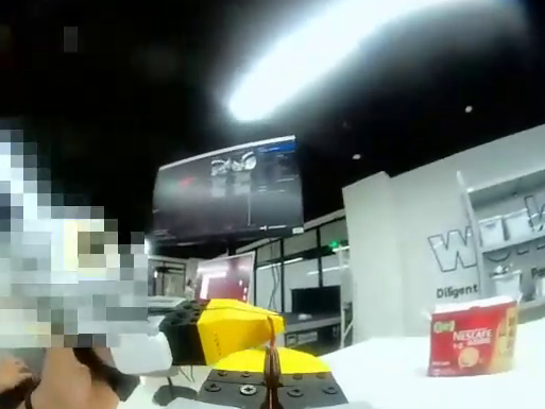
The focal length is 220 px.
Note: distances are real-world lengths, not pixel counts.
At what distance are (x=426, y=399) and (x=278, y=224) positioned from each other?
59.6cm

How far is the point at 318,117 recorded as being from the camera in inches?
84.46

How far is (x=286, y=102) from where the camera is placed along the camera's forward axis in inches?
79.32

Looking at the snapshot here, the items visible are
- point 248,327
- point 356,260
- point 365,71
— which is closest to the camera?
point 248,327

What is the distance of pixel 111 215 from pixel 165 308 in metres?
4.75

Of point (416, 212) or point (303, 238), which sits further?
point (303, 238)

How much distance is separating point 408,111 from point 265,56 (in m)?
1.49

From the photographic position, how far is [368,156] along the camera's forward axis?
2.57 m

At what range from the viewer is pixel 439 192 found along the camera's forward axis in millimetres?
2220

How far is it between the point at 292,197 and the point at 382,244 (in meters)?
2.25

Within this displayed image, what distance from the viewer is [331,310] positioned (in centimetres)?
268.5

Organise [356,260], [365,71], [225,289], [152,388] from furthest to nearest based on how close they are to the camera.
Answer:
[356,260]
[365,71]
[225,289]
[152,388]

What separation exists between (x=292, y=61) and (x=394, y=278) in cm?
241.3

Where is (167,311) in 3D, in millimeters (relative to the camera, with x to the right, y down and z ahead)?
(-67, 65, 118)

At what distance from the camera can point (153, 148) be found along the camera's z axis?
242.4 centimetres

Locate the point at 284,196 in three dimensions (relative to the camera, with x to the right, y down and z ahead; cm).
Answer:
(3.5, -2.6, 68.7)

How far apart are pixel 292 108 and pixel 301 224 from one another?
1763mm

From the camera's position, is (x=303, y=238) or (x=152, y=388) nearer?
(x=152, y=388)

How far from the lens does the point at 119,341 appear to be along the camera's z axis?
75 mm

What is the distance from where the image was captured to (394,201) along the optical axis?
2.65m

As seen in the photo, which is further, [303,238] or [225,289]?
[303,238]

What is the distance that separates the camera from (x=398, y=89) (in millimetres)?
1702

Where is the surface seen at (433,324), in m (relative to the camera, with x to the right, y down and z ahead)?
(0.390, 0.264, 0.375)
